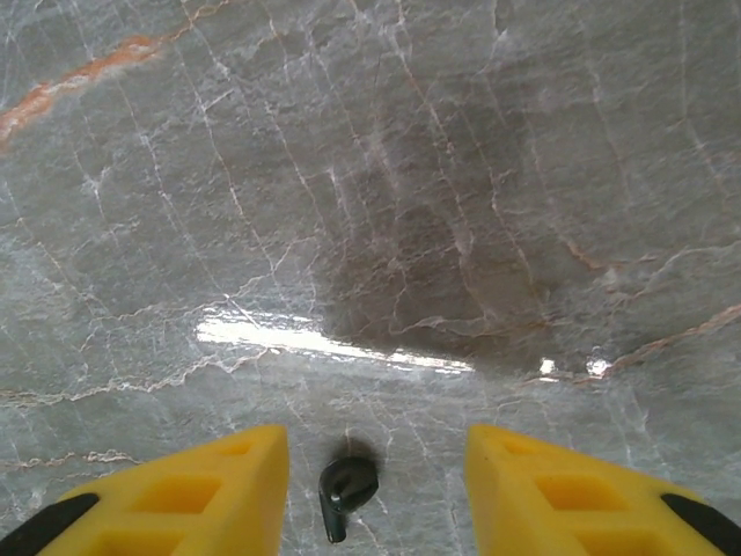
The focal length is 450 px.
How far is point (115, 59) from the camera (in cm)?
11.2
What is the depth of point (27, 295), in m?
0.14
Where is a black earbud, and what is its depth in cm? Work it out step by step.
Location: (349, 481)
Edge pixels: (320, 481), (359, 506)
Span in the image = sqrt((359 - 320)^2 + (506 - 481)^2) = 46 px
Physical span: about 1.3 cm
Distance = focal length * physical span / span in the image = 450 * 1.3 / 46 = 12.7 cm
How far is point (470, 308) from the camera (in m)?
0.12
